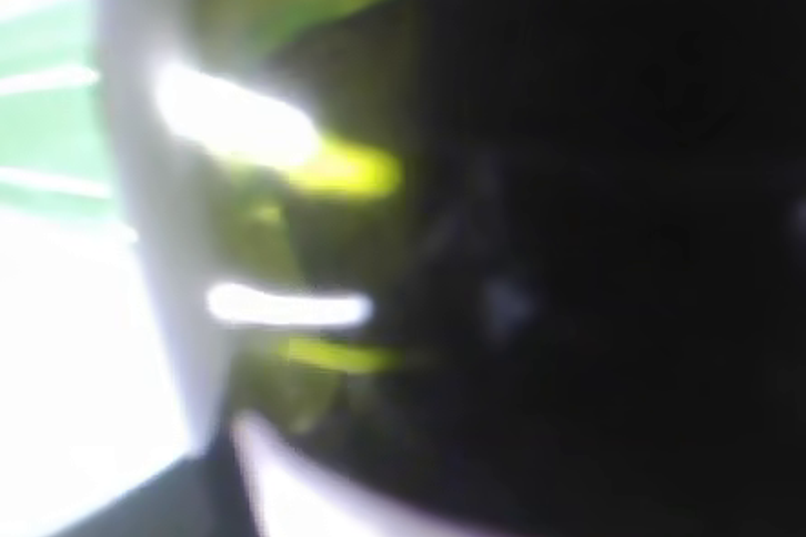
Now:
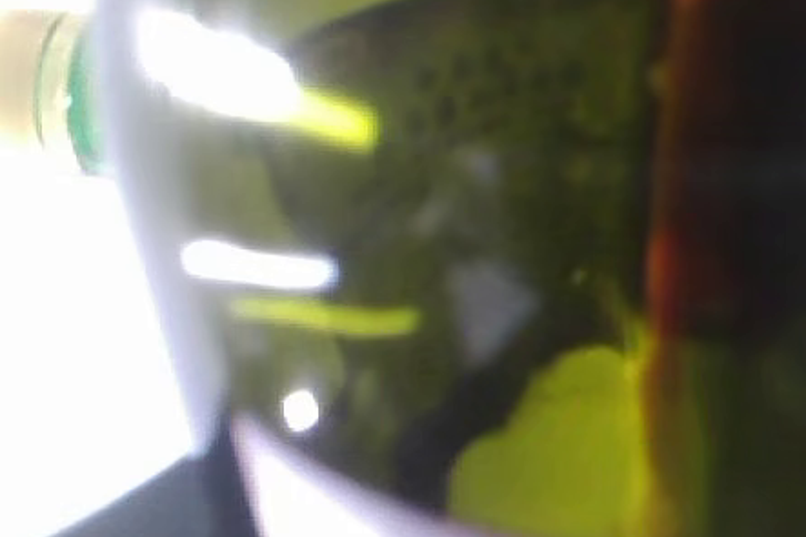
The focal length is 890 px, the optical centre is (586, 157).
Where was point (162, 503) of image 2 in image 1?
on the gripper
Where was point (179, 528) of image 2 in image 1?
on the gripper
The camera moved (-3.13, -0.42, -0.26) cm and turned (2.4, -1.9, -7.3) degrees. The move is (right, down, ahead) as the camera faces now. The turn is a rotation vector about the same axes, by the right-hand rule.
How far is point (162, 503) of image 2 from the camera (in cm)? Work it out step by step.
In image 1: it moves with the camera, so can't triangulate
Estimated depth ≈ 7.7 cm
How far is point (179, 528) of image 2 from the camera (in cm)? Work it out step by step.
In image 1: it moves with the camera, so can't triangulate
Estimated depth ≈ 7.4 cm
